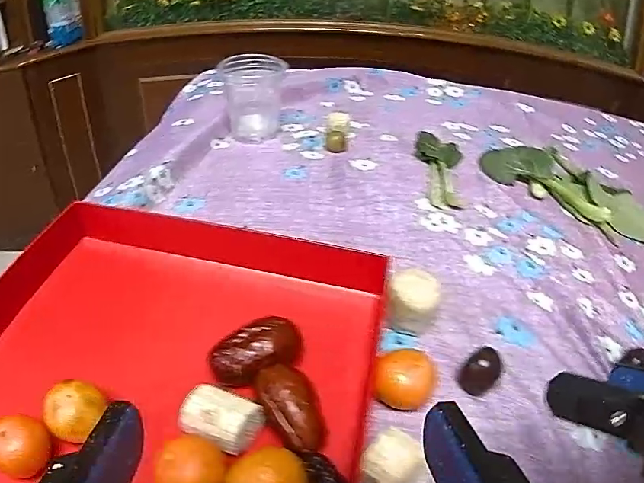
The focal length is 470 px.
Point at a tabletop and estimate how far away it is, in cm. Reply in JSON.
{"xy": [553, 303], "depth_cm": 30.4}
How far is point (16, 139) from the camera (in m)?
1.314
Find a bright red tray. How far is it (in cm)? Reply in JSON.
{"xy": [134, 295], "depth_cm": 30.3}
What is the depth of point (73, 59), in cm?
124.2
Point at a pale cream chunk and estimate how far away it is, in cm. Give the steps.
Position in the image: (219, 419)
Edges: (184, 399), (256, 435)
Size in the image = sqrt((256 - 184)^2 + (435 - 399)^2) = 80 px
Physical size ≈ 3.8 cm
Distance from the camera = focal length * physical size / size in the image = 470 * 3.8 / 80 = 22.3 cm
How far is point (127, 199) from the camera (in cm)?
39.0
